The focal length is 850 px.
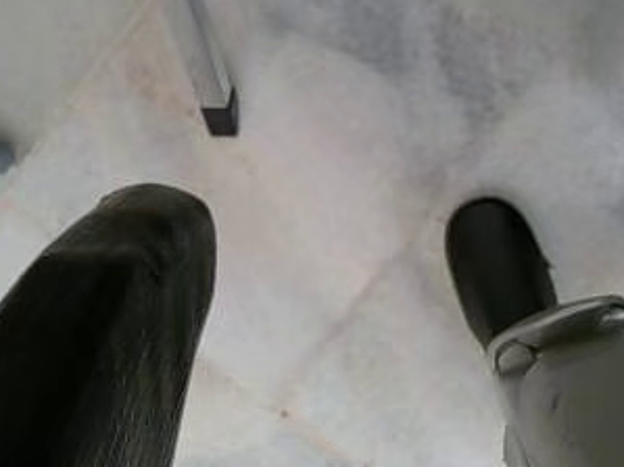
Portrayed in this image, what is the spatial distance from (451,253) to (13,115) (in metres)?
0.35

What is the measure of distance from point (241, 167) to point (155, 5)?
0.14m

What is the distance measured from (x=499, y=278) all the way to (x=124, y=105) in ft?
1.01

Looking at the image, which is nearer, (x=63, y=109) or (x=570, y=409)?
(x=570, y=409)

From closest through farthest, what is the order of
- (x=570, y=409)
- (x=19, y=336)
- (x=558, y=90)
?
(x=19, y=336), (x=570, y=409), (x=558, y=90)

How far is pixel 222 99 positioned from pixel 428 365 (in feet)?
0.82

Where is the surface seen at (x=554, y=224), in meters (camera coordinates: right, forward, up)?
(0.182, 0.618, 0.006)

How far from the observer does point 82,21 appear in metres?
0.65

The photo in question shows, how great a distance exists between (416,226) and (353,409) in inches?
5.86

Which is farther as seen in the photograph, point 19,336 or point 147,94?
point 147,94

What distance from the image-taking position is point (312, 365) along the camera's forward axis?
2.152 feet

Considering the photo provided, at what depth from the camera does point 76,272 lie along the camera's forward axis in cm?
7.6

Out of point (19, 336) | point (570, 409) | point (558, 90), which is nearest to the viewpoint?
point (19, 336)

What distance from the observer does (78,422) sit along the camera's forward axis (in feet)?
0.21

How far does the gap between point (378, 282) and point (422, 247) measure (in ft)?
0.14

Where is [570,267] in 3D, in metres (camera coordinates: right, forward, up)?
(0.195, 0.620, -0.026)

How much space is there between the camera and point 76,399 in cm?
6.5

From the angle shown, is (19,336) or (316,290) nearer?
(19,336)

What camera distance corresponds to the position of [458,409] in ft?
2.11

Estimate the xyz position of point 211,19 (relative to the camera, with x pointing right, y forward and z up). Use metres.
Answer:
(-0.073, 0.632, 0.160)

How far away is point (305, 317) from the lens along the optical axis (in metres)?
0.65

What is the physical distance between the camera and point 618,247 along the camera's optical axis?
61.3 centimetres

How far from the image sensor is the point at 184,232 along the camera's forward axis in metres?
0.09
